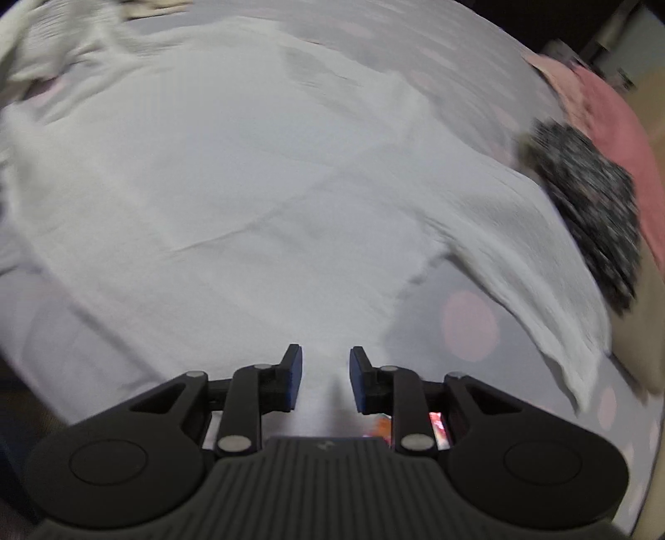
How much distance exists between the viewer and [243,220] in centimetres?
25.9

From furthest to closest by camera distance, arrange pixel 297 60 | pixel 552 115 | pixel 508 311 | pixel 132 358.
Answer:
pixel 552 115
pixel 297 60
pixel 508 311
pixel 132 358

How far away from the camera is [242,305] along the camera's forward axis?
0.237 metres

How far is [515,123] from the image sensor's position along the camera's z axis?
463mm

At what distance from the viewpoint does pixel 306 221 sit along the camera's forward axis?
27.3cm

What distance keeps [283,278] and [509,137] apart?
46.7cm

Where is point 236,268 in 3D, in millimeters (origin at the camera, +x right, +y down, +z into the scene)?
(-71, -12, 245)

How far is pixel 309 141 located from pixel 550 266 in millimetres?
314

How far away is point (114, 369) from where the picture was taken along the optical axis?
0.198 m

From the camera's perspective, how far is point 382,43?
45.3cm

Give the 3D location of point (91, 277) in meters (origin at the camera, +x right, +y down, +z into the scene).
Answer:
(-0.199, -0.005, 0.213)

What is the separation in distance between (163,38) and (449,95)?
46.2 centimetres

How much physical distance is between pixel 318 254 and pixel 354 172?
0.102 meters

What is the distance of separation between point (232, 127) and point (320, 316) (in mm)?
215

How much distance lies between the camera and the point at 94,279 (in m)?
0.213

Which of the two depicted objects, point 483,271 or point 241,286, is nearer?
point 241,286

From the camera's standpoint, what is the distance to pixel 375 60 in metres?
0.418

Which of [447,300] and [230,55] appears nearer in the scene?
[447,300]

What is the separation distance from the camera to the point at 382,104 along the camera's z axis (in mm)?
357

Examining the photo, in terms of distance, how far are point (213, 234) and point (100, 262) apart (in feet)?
0.349

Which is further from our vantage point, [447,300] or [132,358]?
[447,300]

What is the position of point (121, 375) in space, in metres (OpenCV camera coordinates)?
(-0.158, 0.071, 0.198)

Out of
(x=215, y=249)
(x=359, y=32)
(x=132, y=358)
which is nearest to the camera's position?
(x=132, y=358)
